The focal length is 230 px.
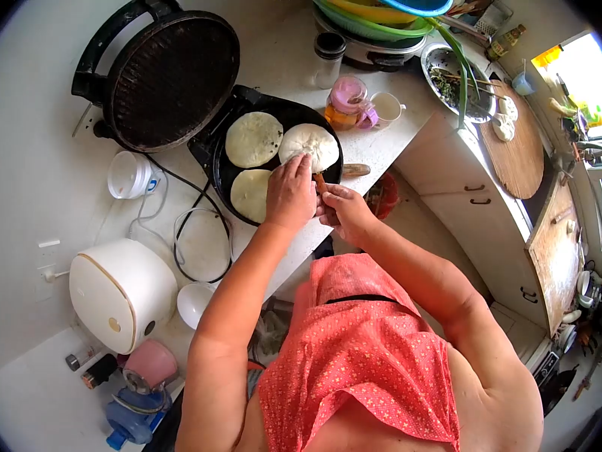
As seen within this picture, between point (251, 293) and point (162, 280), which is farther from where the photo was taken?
point (162, 280)

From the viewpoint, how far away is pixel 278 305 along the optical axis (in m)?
1.394

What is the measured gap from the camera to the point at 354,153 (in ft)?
1.832

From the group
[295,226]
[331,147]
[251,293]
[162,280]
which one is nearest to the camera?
[251,293]

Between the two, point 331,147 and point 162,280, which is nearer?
point 331,147

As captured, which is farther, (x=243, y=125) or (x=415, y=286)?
(x=243, y=125)

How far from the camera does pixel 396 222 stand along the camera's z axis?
151.5 centimetres

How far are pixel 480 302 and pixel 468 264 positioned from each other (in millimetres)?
1327

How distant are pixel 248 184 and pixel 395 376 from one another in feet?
1.511

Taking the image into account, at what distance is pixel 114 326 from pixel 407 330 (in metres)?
0.618

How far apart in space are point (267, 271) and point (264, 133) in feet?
1.023

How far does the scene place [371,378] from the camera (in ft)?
0.693

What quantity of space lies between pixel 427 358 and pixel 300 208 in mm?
295

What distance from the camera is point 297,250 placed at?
22.68 inches

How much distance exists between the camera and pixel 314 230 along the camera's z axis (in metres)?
0.576

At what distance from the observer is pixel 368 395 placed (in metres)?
0.172

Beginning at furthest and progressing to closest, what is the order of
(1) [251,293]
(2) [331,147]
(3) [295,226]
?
(2) [331,147] > (3) [295,226] > (1) [251,293]

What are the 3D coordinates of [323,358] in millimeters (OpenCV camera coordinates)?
(30, 169, 265)

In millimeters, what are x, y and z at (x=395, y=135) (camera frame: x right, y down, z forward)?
(253, -243, 555)

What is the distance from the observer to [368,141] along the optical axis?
555mm

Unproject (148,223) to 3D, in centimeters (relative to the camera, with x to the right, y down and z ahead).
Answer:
(-44.6, -1.2, 57.6)

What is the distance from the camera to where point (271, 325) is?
1161 mm

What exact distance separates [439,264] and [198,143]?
1.857 ft
